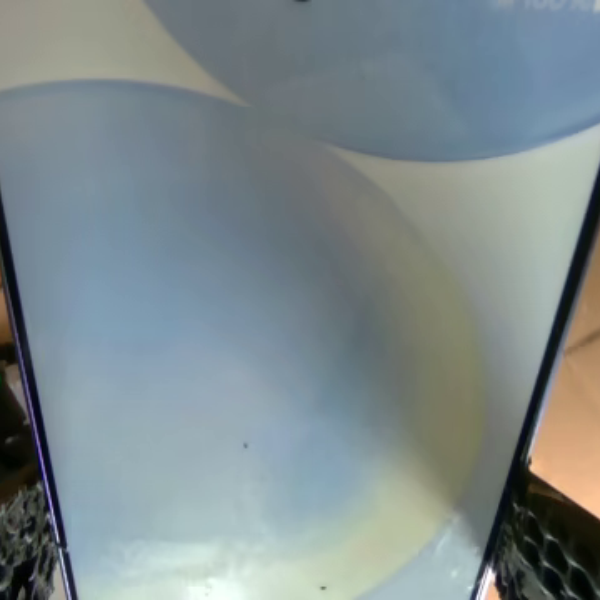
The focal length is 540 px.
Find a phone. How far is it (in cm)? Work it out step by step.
Location: (297, 175)
Opposite edges: (9, 300), (572, 300)
Size in pixels = 572 − 9 = 563 px
Real size ≈ 7.5 cm
Distance = focal length × real size / size in pixels = 540 × 7.5 / 563 = 7.2 cm
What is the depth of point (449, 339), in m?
0.073
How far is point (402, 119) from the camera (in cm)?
6.3
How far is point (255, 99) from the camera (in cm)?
6.2
